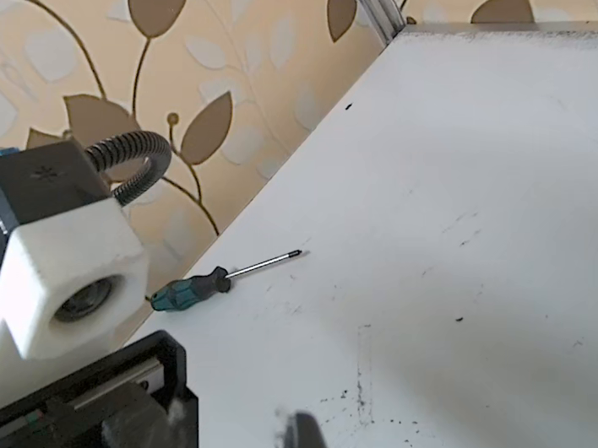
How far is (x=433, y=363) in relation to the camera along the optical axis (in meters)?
0.477

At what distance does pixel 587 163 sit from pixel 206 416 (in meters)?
0.405

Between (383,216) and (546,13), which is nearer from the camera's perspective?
(383,216)

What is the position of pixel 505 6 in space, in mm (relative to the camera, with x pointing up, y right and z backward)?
(260, 256, -719)

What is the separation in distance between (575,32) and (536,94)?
0.314ft

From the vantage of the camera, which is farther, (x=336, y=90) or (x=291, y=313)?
(x=336, y=90)

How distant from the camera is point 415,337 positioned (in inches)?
19.66

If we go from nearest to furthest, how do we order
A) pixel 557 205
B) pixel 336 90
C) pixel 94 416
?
pixel 94 416 < pixel 557 205 < pixel 336 90

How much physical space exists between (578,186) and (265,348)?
1.023 ft

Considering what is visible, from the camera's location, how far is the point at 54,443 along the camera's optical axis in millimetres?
175

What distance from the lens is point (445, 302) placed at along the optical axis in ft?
1.661

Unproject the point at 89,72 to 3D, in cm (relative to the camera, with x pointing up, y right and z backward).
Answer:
(18.0, -26.7, -67.7)

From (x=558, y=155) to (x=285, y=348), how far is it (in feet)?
0.984

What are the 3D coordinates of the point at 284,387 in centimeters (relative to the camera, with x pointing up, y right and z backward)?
(-13.4, -1.7, -54.2)

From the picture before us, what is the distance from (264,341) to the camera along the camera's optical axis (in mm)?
591

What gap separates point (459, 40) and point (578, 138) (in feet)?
0.851

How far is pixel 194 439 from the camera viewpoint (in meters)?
0.225

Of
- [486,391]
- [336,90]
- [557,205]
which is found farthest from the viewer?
[336,90]

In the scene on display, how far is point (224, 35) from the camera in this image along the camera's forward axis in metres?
0.766

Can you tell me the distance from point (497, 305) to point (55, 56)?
1.779 ft

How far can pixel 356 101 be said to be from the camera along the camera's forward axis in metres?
0.785

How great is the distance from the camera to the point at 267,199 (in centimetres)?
75.0

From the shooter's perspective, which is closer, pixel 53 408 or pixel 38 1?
pixel 53 408
